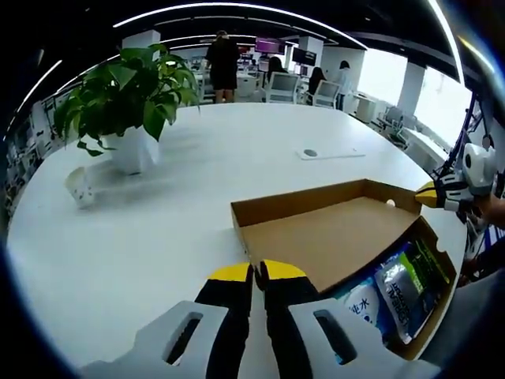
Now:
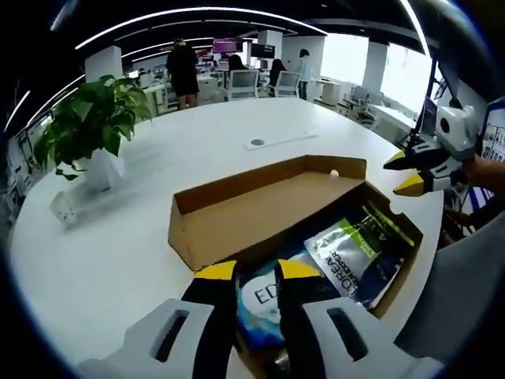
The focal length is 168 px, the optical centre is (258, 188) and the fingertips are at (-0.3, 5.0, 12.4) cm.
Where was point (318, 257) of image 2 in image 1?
[384, 290]
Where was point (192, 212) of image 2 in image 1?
[252, 226]
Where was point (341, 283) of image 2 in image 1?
[398, 315]
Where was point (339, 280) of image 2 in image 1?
[397, 313]
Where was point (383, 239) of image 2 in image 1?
[428, 274]
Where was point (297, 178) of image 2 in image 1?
[354, 202]
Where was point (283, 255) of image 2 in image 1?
[349, 285]
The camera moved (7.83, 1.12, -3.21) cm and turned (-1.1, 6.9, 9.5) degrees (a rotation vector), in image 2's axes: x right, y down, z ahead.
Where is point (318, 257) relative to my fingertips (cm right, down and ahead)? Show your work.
Same point in image 1: (384, 290)
Lens distortion: too large to triangulate
Estimated depth: about 17.7 cm
Right of the camera: about 7.1 cm
Down from the camera: about 8.2 cm
From the fingertips = (right, down, depth) - fingertips = (7.1, 8.2, 17.7) - (-0.3, 5.0, 12.4) = (7.4, 3.2, 5.3) cm
Between the fingers? no
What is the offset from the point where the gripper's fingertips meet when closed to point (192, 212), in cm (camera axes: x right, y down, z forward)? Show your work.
Same point in image 1: (252, 226)
Lens distortion: too large to triangulate
Estimated depth: about 26.9 cm
Right of the camera: about -11.1 cm
Down from the camera: about 4.2 cm
From the fingertips = (right, down, depth) - fingertips = (-11.1, 4.2, 26.9) - (-0.3, 5.0, 12.4) = (-10.8, -0.8, 14.5) cm
Between the fingers? no
